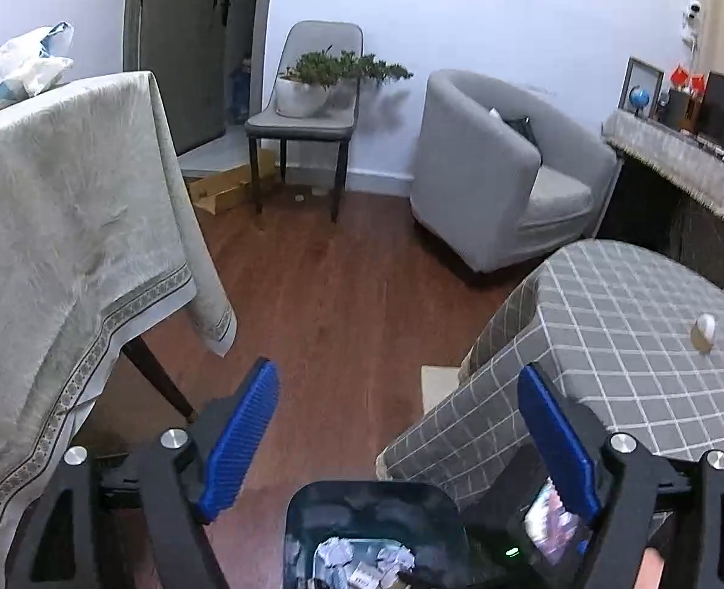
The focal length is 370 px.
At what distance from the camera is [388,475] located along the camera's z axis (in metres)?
0.576

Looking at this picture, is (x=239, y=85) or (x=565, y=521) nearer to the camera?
(x=565, y=521)

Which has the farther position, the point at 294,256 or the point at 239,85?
the point at 239,85

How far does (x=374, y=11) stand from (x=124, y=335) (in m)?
1.602

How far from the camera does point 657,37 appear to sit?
1.089 m

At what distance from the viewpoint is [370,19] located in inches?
51.67

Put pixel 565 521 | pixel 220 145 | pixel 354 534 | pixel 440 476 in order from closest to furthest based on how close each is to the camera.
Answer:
pixel 565 521 < pixel 440 476 < pixel 354 534 < pixel 220 145

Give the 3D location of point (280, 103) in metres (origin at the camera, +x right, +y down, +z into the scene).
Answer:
(-0.330, -0.726, 1.280)

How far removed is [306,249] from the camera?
1370 mm

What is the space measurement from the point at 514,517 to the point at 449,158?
3.829 feet

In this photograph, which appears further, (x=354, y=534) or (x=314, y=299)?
(x=314, y=299)

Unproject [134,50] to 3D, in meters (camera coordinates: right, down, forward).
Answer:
(-1.315, -1.303, 1.450)

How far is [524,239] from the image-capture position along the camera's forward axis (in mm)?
1120

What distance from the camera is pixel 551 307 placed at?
14.84 inches

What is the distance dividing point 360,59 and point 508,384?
55.15 inches

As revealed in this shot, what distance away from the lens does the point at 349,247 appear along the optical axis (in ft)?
4.600

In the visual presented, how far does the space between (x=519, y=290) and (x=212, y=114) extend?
101.75 inches

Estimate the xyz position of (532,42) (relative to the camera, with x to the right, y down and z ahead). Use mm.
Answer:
(762, -1146, 1280)

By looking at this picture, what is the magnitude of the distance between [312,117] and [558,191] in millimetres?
953

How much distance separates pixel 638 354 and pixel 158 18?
2498 millimetres

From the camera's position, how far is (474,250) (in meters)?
1.171

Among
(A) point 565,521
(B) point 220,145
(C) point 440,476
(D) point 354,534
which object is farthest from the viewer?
(B) point 220,145

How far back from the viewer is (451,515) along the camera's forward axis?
430mm
